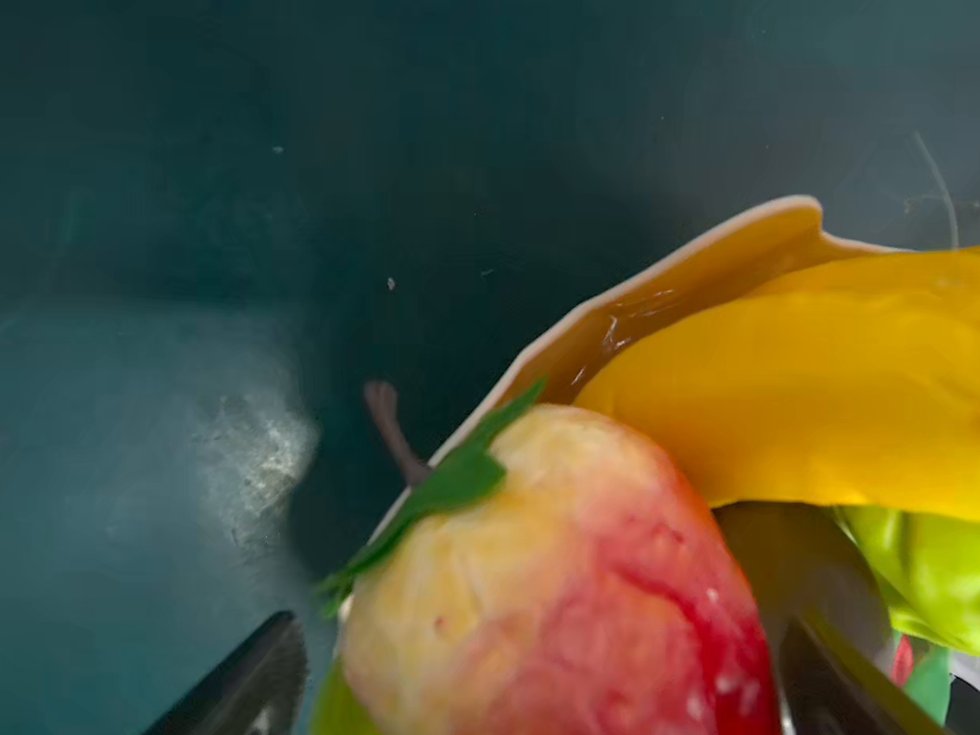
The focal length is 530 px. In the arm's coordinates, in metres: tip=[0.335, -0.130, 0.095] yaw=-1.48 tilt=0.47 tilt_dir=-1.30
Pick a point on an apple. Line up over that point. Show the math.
Apple: pixel (530, 545)
Spot straight below the gripper: (423, 429)
Offset right in the picture ≈ -0.007 m, ignoring height (the point only appears right of the landing spot because of the viewpoint)
Offset up in the picture ≈ 0.034 m, ignoring height (the point only appears below the landing spot because of the viewpoint)
Picture right, in the arm's axes = (cos(yaw), sin(yaw)) = (cos(-1.48), sin(-1.48)) = (0.091, -0.996)
Picture up, in the arm's axes = (-sin(yaw), cos(yaw)) = (0.996, 0.091)
Move = offset right · picture right + offset up · picture up = -0.007 · (0.091, -0.996) + 0.034 · (0.996, 0.091) = (0.033, 0.010) m
New position = tip + move = (0.335, -0.130) + (0.033, 0.010) = (0.368, -0.120) m
Distance to move = √(0.033² + 0.010²) = 0.034 m
Lined up before moving (within 0.02 m)? 0.034 ≥ 0.02, so no
